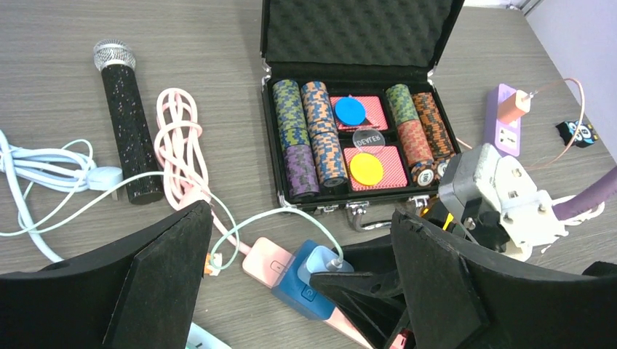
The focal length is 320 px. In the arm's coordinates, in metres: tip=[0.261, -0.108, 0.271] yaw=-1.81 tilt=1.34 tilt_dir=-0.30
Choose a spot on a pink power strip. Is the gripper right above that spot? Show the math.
Pink power strip: pixel (268, 257)
Spot straight below the gripper: (253, 284)
Gap right in the image ≈ 0.013 m
Gap up in the image ≈ 0.027 m
Image right, in the arm's axes = (cos(yaw), sin(yaw)) = (cos(-1.81), sin(-1.81)) = (-0.237, -0.972)
Image up, in the arm's axes = (-sin(yaw), cos(yaw)) = (0.972, -0.237)
Move = gap right · image right + gap up · image up = 0.013 · (-0.237, -0.972) + 0.027 · (0.972, -0.237) = (0.023, -0.019) m
New position = tip + move = (0.261, -0.108) + (0.023, -0.019) = (0.284, -0.127) m
Length of the move = √(0.023² + (-0.019)²) = 0.030 m
Lined up (within 0.02 m)? 0.030 ≥ 0.02, so no
